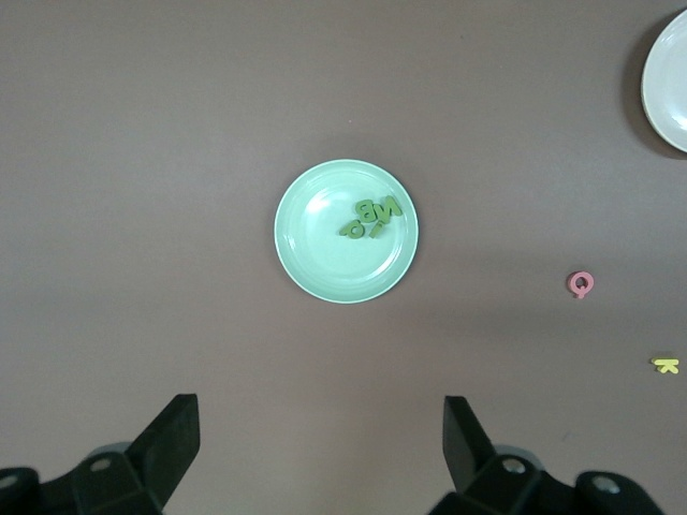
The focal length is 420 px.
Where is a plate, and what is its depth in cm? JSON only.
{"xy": [311, 268], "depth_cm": 60.3}
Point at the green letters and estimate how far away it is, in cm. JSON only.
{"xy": [373, 217], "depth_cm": 58.6}
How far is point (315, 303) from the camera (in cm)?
61.7
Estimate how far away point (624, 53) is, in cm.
55.8
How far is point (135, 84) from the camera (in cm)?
58.7
